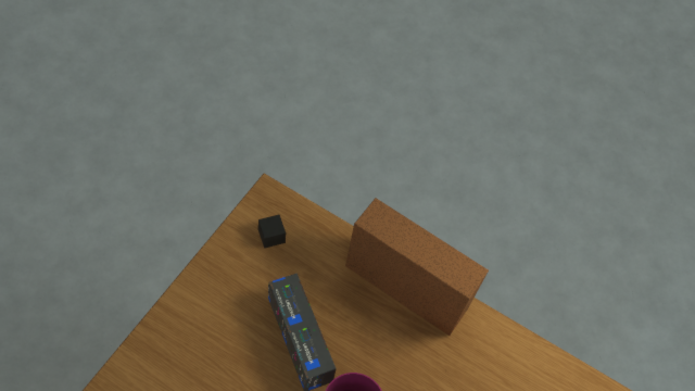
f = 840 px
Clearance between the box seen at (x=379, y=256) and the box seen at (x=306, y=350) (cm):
8
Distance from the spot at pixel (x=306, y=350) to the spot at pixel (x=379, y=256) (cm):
15
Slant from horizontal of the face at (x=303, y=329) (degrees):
0
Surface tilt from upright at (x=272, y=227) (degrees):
90
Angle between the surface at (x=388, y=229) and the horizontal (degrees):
0
